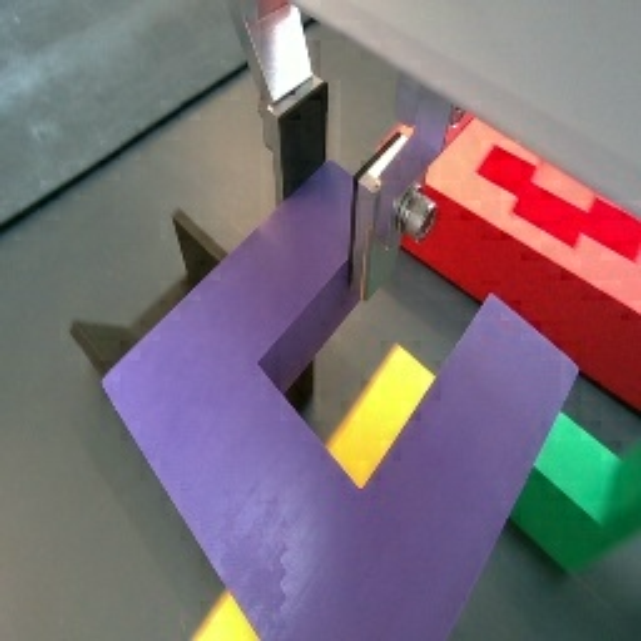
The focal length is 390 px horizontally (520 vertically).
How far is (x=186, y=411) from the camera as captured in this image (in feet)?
0.391

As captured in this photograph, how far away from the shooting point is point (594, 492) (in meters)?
0.178

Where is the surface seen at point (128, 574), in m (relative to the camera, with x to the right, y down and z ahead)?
(-0.097, 0.100, 0.203)

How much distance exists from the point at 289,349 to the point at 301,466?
36 mm

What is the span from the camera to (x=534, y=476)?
7.33 inches

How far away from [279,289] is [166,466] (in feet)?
0.185

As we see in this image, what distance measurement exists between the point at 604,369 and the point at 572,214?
0.086 metres

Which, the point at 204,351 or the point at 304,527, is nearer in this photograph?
the point at 304,527

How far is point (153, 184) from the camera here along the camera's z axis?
351 mm

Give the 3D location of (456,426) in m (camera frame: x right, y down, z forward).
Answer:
(0.043, 0.024, 0.117)

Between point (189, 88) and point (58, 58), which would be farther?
point (189, 88)

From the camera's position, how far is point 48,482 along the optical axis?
22.5cm

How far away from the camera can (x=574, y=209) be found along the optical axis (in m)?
0.272

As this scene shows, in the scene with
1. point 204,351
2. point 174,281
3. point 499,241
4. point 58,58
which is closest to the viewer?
point 204,351

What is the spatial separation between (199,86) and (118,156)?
0.102 metres

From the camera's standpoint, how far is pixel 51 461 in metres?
0.231

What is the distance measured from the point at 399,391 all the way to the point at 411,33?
160 millimetres

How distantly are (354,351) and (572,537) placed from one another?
141 millimetres

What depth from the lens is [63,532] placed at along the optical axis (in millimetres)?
212

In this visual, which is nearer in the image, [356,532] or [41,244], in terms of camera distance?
[356,532]

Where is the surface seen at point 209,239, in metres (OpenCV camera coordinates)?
(-0.066, -0.039, 0.247)

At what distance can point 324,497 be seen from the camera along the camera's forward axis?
0.358 feet

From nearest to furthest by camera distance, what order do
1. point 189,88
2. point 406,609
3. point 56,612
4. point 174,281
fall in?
point 406,609 < point 56,612 < point 174,281 < point 189,88
